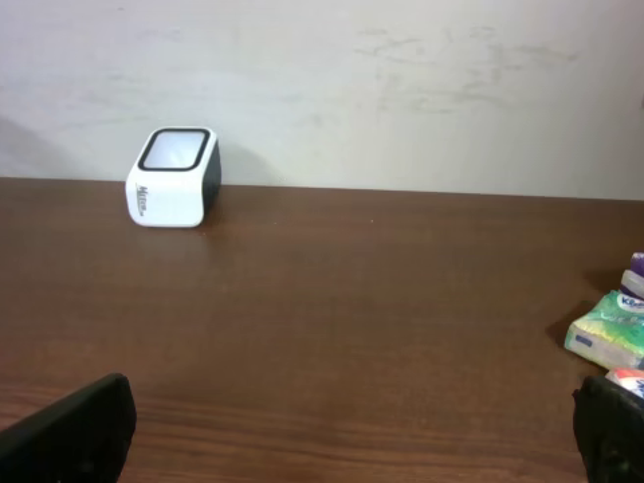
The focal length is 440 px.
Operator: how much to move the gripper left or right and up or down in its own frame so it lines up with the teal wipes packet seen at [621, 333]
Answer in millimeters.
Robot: You'd move 200 millimeters to the right and 123 millimeters down.
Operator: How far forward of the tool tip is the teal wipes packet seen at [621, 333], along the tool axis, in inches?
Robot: 7.5 inches along the approach axis.
